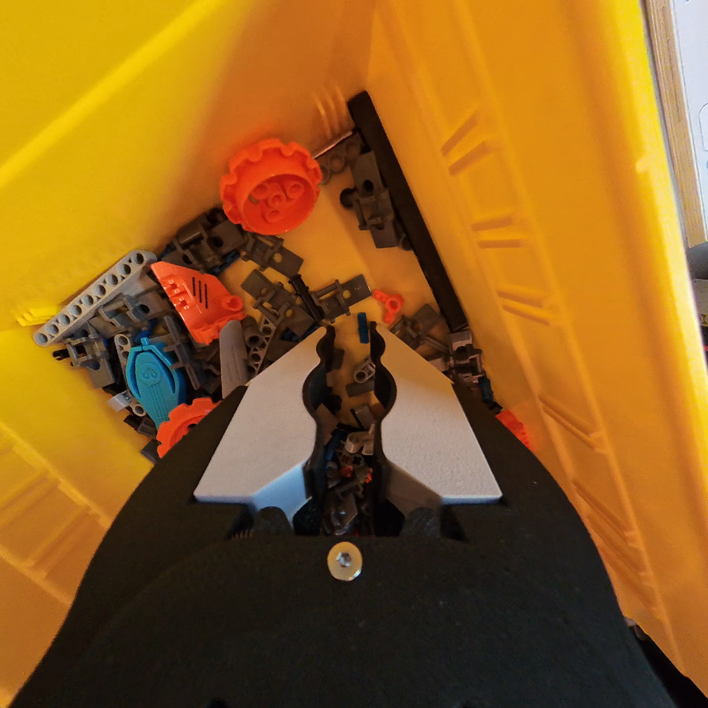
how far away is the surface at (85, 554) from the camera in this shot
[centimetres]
12.5 cm from the camera.

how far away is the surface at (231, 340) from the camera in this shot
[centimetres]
14.0 cm from the camera.

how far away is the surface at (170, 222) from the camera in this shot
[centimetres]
12.4 cm from the camera.

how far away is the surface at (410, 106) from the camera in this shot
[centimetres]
8.8 cm from the camera.

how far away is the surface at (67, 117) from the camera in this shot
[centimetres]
6.2 cm from the camera.

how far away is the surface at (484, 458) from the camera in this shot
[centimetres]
7.2 cm from the camera.

